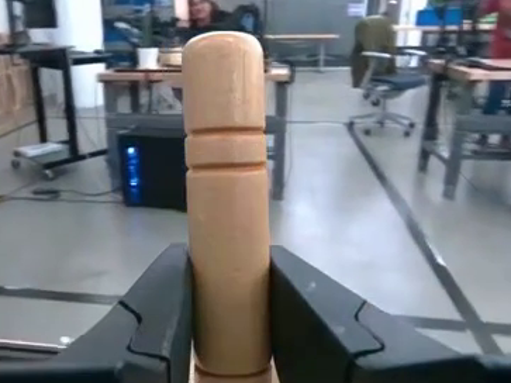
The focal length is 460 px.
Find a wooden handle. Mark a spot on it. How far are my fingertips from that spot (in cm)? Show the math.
Where the fingertips would meet: at (234, 261), depth ≈ 10.9 cm
Wooden handle: at (224, 79), depth ≈ 9.0 cm
Ahead = object depth - fingertip depth = 9.0 - 10.9 = -1.9 cm
Right of the fingertips ≈ -0.4 cm
Down from the fingertips ≈ -3.9 cm
Distance = √(ahead² + right² + down²) = √((-1.9)² + (-0.4)² + (-3.9)²) = 4.4 cm
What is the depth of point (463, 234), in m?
2.611
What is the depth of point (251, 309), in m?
0.092
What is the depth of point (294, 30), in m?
5.129
